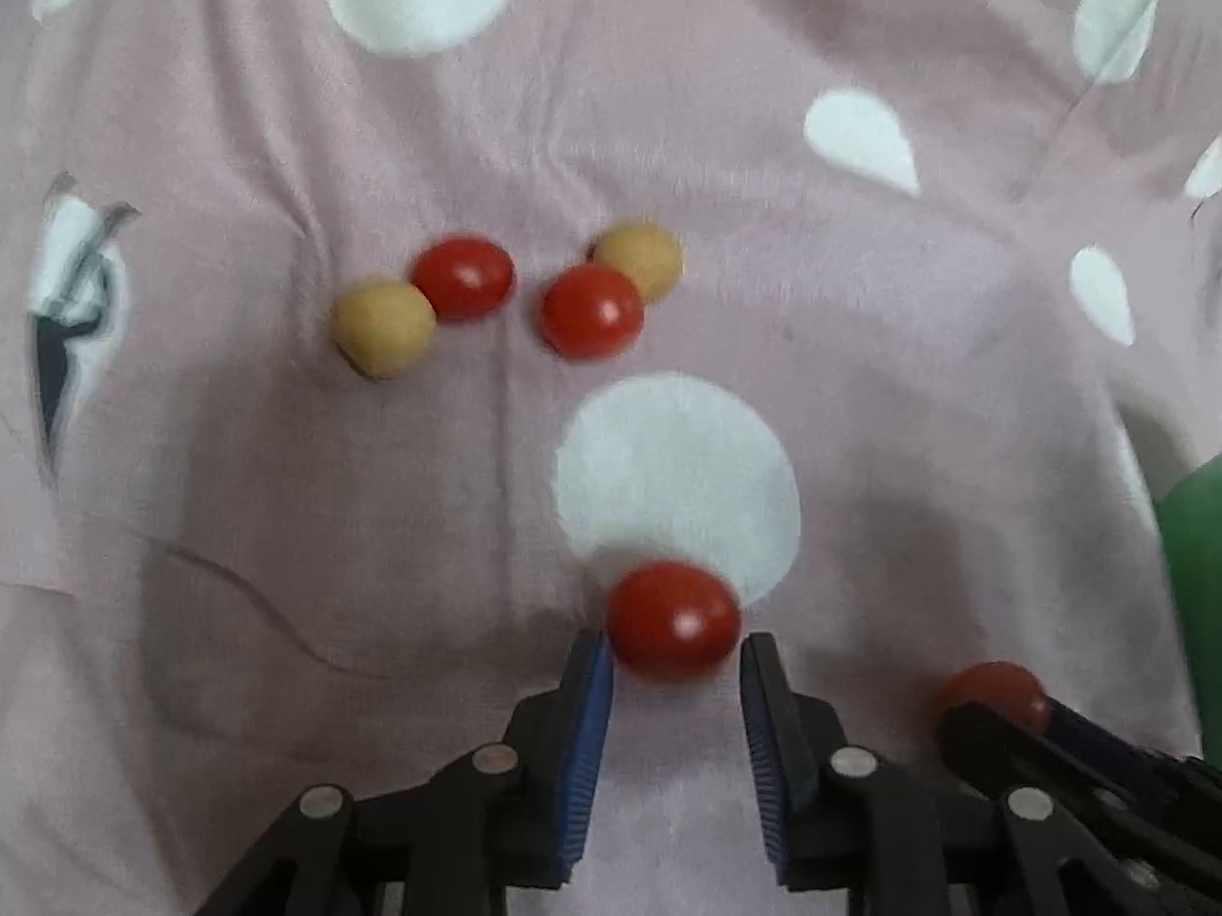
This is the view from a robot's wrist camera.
Q: If this photo were placed immediately to the left of another photo, would the pale yellow fruit seen at column 384, row 320 be closer to the join than to this photo's outer edge?
A: no
Q: Suppose the red tomato seen at column 675, row 622 leans over sideways onto the pale yellow fruit seen at column 384, row 320. Which side of the red tomato seen at column 675, row 622 should be propped, left or right, camera's view?
A: left
